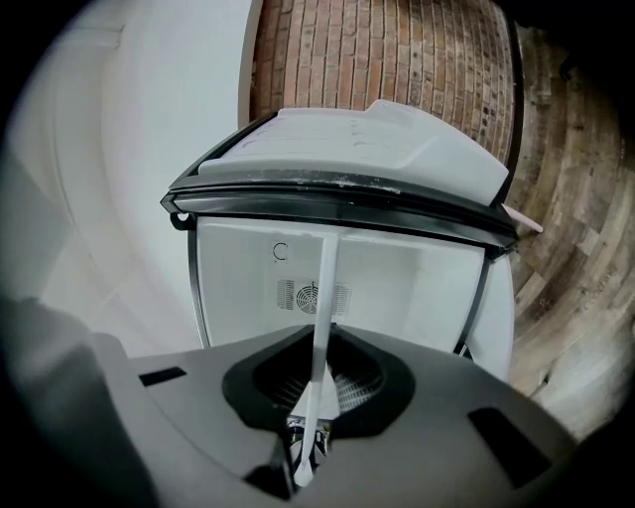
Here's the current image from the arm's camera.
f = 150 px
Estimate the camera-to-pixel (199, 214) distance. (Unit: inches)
6.7 in.

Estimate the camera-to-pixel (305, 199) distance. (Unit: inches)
4.9 in.

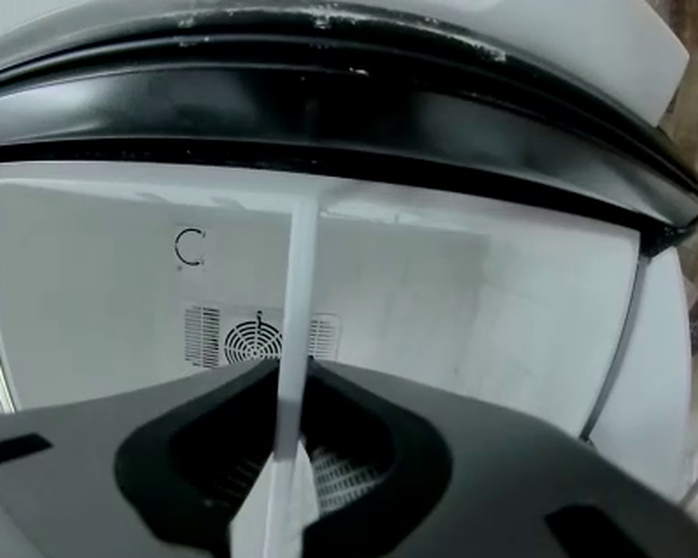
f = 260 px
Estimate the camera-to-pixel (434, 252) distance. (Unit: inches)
12.5 in.

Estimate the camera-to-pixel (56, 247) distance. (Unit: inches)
7.3 in.

